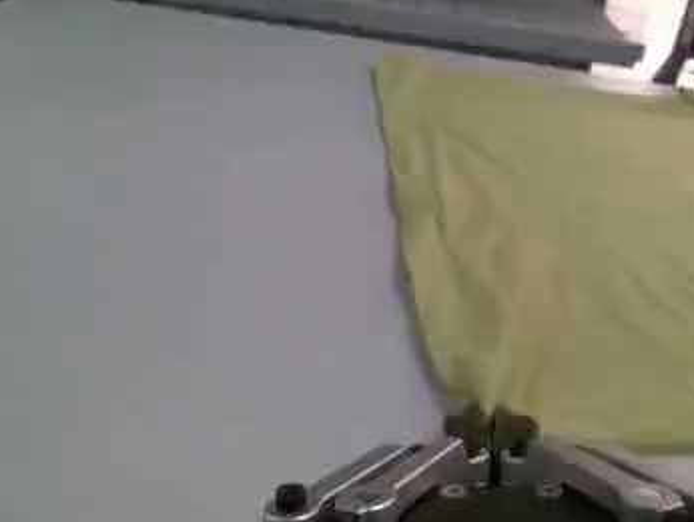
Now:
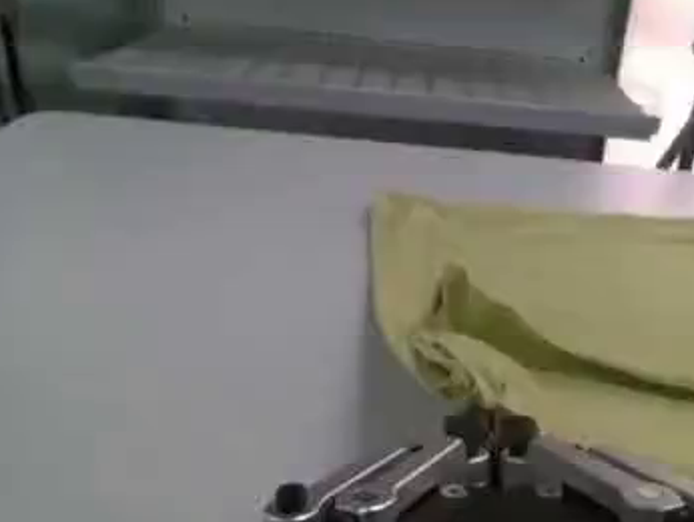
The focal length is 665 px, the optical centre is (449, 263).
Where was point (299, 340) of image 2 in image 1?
[306, 190]
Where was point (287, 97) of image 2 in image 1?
[276, 4]
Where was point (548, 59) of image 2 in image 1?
out of view
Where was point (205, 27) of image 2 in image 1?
out of view
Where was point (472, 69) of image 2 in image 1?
out of view
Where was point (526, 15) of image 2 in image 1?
out of view
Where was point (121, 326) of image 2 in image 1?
[140, 169]
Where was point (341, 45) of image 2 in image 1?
out of view
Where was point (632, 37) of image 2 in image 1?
out of view
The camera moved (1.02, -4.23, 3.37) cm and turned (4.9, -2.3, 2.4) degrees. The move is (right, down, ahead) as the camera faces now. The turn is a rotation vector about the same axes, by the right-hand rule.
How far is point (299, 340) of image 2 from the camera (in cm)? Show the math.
Match in image 1: (306, 190)
Lens distortion: small
Corrected for the turn = (306, 190) rotated by (-4.9, 2.3, -2.4) degrees = (333, 253)
Parallax in y = 253 - 340 = -87 px
Pixels from centre = 253 - 263 = -10 px
Depth = (focal length × move down - pixels from centre × move ahead) / parallax = (665 × (-4.23) - (-10) × 3.37) / (-87) = (-2812.95 - (-33.7)) / (-87) = -2779.25 / (-87) = 31.9 cm
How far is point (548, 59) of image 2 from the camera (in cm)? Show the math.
Match in image 1: out of view, so can't triangulate
Estimated depth ≈ 132.5 cm
